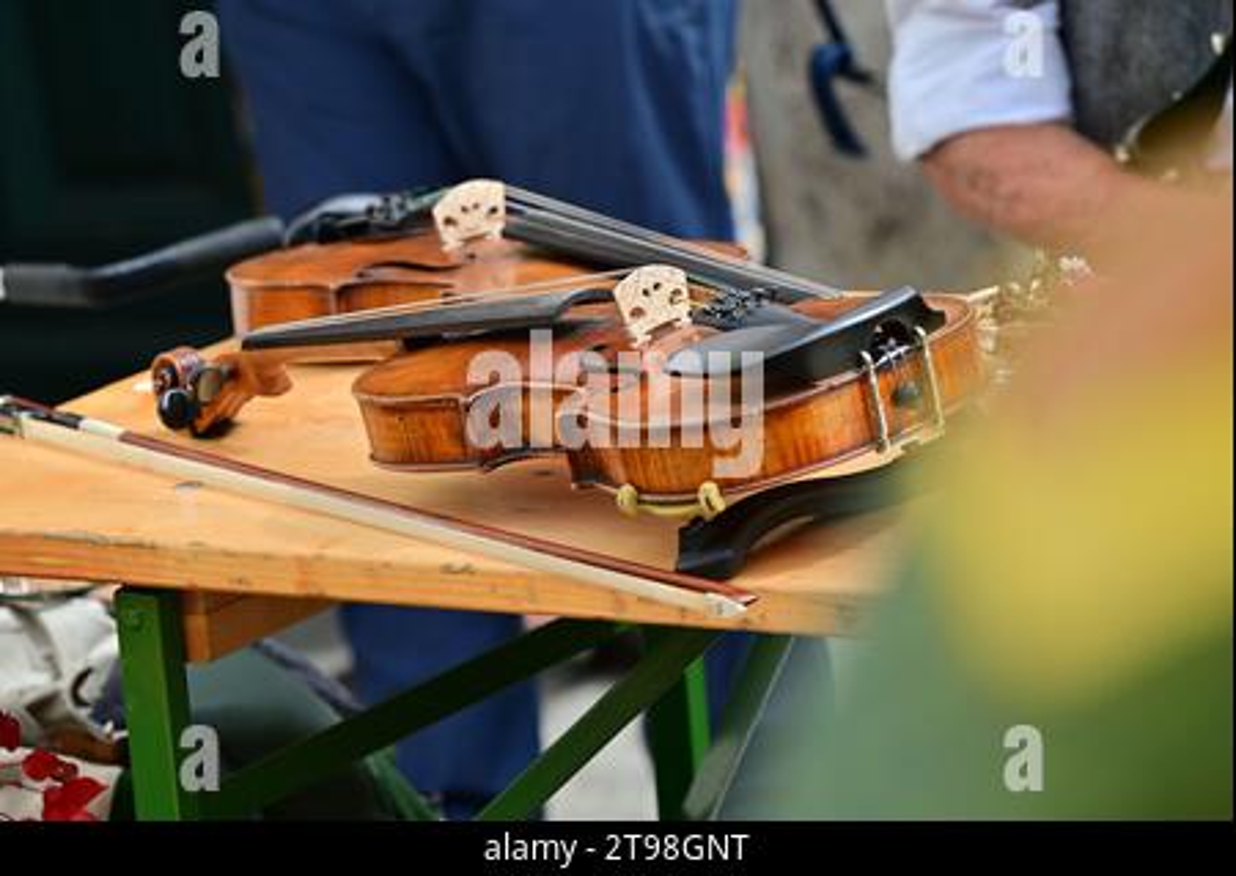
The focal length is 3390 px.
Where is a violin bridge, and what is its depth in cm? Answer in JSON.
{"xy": [652, 300], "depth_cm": 159.5}
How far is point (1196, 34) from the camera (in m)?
2.074
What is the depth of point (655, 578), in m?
1.481
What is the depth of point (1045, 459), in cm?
88.4
